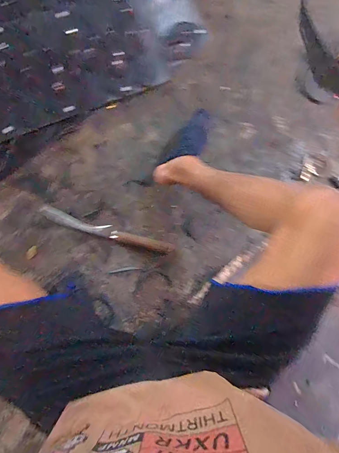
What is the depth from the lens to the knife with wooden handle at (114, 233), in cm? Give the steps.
Edge pixels: (38, 210), (170, 252)
Actual size across the line of sight ≈ 39.6 cm
Apparent size = √((170 - 38)² + (252 - 210)²) = 139 px
Focal length ≈ 270 px
Depth = focal length × actual size / apparent size = 270 × 39.6 / 139 = 76.9 cm
